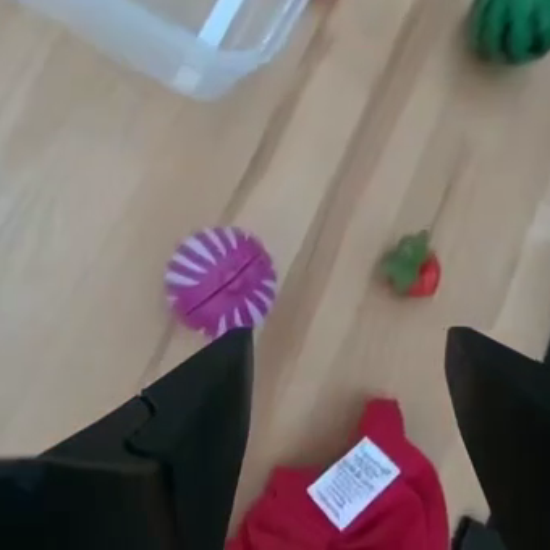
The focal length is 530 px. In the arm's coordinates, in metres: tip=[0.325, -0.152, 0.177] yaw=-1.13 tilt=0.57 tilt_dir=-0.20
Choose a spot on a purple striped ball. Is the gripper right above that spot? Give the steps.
Purple striped ball: pixel (220, 279)
Spot straight below the gripper: (203, 331)
Gap right in the picture ~ 0.002 m
Gap up in the picture ~ 0.027 m
Picture right, in the arm's axes = (cos(yaw), sin(yaw)) = (cos(-1.13), sin(-1.13)) = (0.427, -0.904)
Picture up, in the arm's axes = (-sin(yaw), cos(yaw)) = (0.904, 0.427)
Move = gap right * picture right + gap up * picture up = 0.002 * (0.427, -0.904) + 0.027 * (0.904, 0.427) = (0.025, 0.010) m
Goal = tip + move = (0.325, -0.152) + (0.025, 0.010) = (0.350, -0.142) m
Length of the move = sqrt(0.025**2 + 0.010**2) = 0.027 m
Lined up (within 0.02 m)? 0.027 >= 0.02, so no
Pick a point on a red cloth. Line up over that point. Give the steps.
Red cloth: pixel (350, 486)
Spot straight below the gripper: (203, 331)
Gap right in the picture ~ 0.066 m
Gap up in the picture ~ -0.075 m
Picture right, in the arm's axes = (cos(yaw), sin(yaw)) = (cos(-1.13), sin(-1.13)) = (0.427, -0.904)
Picture up, in the arm's axes = (-sin(yaw), cos(yaw)) = (0.904, 0.427)
Move = gap right * picture right + gap up * picture up = 0.066 * (0.427, -0.904) + (-0.075) * (0.904, 0.427) = (-0.040, -0.092) m
Goal = tip + move = (0.325, -0.152) + (-0.040, -0.092) = (0.285, -0.244) m
Length of the move = sqrt((-0.040)**2 + (-0.092)**2) = 0.100 m
Already lined up (within 0.02 m)? 0.100 >= 0.02, so no
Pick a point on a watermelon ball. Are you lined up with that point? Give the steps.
Watermelon ball: pixel (520, 7)
Spot straight below the gripper: (203, 331)
Gap right in the picture ~ 0.171 m
Gap up in the picture ~ 0.189 m
Picture right, in the arm's axes = (cos(yaw), sin(yaw)) = (cos(-1.13), sin(-1.13)) = (0.427, -0.904)
Picture up, in the arm's axes = (-sin(yaw), cos(yaw)) = (0.904, 0.427)
Move = gap right * picture right + gap up * picture up = 0.171 * (0.427, -0.904) + 0.189 * (0.904, 0.427) = (0.244, -0.074) m
Goal = tip + move = (0.325, -0.152) + (0.244, -0.074) = (0.569, -0.226) m
Length of the move = sqrt(0.244**2 + (-0.074)**2) = 0.255 m
Lined up (within 0.02 m)? 0.255 >= 0.02, so no
